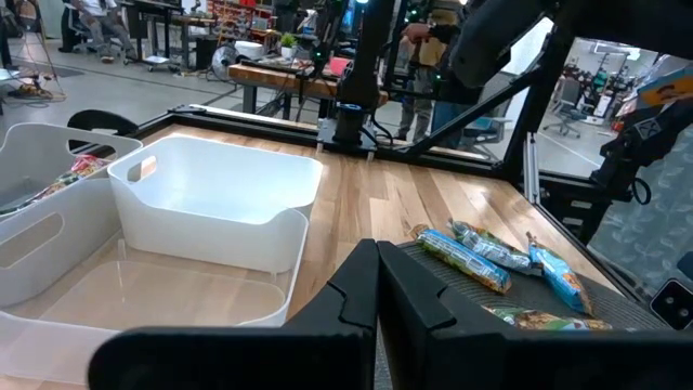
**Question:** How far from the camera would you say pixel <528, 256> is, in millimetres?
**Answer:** 424 mm

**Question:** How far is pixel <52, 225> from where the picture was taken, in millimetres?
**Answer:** 275 mm

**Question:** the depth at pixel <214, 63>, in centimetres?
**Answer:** 349.6 cm

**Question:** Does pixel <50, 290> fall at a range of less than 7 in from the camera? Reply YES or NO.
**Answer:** NO

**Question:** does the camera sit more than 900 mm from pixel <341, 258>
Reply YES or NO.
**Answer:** NO

